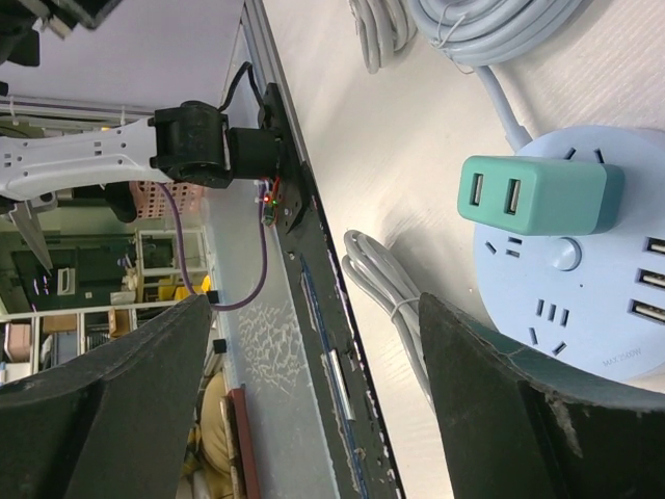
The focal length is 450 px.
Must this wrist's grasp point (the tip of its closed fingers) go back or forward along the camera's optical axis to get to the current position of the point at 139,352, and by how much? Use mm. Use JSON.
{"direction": "back", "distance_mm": 57}

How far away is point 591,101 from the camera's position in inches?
8.31

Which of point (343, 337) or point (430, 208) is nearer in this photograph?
point (430, 208)

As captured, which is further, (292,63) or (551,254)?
(292,63)

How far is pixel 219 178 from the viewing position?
1.663 feet

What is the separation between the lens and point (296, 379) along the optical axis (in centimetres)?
55.1

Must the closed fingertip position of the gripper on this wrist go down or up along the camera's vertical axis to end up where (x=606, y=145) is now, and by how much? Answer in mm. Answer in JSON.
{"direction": "up", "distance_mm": 58}

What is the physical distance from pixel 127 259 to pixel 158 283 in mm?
430

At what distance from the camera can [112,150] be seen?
47.3 centimetres

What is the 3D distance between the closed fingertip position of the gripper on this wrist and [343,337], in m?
0.302

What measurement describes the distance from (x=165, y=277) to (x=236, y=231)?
461.1 centimetres

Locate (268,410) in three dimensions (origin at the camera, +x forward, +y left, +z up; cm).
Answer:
(66.0, 9.5, -23.8)

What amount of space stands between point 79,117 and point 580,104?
0.822 metres

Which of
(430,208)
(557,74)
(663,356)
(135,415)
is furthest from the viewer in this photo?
(430,208)

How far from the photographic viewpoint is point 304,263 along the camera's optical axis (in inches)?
20.23

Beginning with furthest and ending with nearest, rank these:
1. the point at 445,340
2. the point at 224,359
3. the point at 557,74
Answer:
the point at 224,359 → the point at 557,74 → the point at 445,340

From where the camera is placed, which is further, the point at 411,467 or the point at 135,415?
the point at 411,467

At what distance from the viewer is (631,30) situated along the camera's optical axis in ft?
0.639

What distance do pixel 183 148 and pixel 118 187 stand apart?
0.525m

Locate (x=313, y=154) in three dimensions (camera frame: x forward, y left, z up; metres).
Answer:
(0.494, 0.022, 0.104)

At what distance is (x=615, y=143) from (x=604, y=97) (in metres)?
0.046

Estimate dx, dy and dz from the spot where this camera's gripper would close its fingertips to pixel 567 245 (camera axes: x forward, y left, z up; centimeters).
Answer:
(4.2, -10.6, 1.9)

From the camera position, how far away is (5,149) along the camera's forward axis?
47.3 cm

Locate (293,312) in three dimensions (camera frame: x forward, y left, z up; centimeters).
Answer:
(55.1, 4.9, -7.7)

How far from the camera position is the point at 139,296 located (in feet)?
15.765

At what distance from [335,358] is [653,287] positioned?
33.0 cm

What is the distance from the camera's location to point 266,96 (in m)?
0.594
